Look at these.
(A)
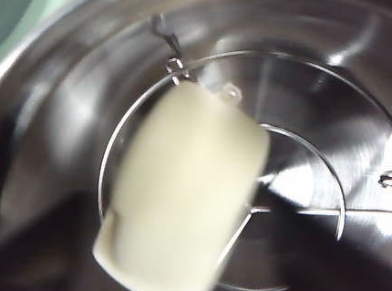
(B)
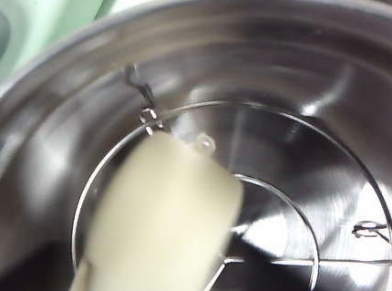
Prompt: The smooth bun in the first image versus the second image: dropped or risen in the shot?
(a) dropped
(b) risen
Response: (b) risen

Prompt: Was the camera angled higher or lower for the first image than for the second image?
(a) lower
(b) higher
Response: (a) lower

